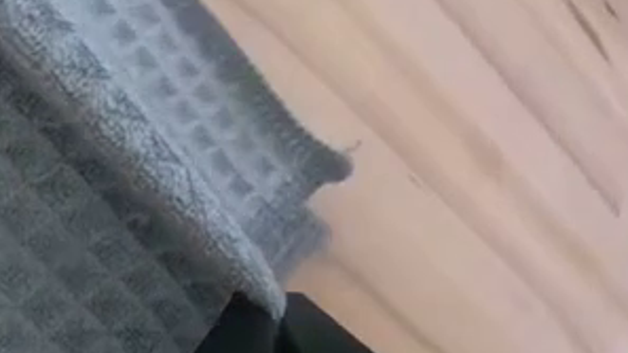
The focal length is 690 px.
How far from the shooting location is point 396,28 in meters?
0.19

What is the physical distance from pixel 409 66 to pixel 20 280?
0.388 feet

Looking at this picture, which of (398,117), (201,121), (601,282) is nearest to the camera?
(201,121)

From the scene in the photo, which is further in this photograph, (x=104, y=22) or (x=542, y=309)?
(x=542, y=309)

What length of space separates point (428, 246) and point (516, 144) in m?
0.05

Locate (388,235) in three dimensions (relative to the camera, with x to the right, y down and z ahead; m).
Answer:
(0.018, 0.015, 0.172)

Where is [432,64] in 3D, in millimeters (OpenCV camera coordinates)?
(31, -30, 195)

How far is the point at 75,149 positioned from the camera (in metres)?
0.11

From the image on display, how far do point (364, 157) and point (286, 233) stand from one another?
3.3 centimetres

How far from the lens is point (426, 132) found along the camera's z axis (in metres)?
0.19

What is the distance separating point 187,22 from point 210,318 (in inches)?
2.50

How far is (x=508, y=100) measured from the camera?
212 millimetres

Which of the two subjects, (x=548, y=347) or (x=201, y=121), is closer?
(x=201, y=121)

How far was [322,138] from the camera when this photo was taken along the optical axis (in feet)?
0.54

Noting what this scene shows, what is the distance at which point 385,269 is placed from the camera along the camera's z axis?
0.17m

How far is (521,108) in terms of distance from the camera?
8.50 inches

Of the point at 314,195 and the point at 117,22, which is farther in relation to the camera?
the point at 314,195

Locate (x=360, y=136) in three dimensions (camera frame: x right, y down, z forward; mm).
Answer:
(11, -10, 173)

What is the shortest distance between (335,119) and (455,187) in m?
0.04

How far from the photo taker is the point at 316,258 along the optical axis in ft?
0.51

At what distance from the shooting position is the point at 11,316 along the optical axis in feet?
0.35

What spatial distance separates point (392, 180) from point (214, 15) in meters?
0.06

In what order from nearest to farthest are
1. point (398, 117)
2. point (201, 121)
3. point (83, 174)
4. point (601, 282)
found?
point (83, 174), point (201, 121), point (398, 117), point (601, 282)
